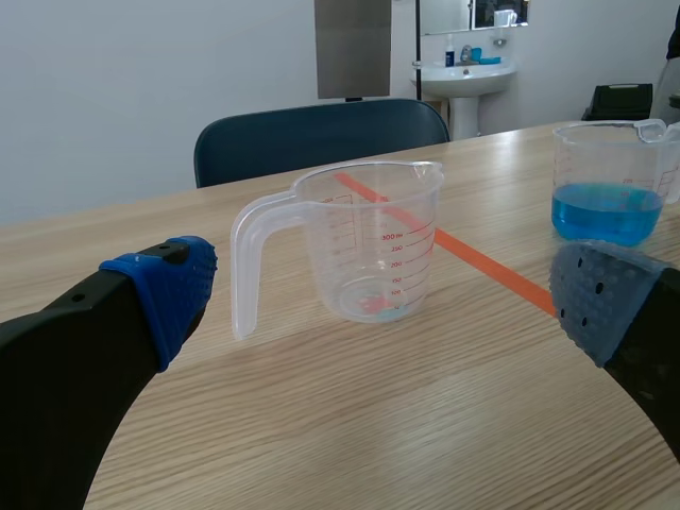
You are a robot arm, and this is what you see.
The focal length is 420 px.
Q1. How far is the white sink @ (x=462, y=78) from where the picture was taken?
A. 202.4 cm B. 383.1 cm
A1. A

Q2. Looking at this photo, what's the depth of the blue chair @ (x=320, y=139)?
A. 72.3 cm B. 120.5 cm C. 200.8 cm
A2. A

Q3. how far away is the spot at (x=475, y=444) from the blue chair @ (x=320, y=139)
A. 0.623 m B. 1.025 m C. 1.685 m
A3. A

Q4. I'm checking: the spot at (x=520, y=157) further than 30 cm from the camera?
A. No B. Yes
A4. B

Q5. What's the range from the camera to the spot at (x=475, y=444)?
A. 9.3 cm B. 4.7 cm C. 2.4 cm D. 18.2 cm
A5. D

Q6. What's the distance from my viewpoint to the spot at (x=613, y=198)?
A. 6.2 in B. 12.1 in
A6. B

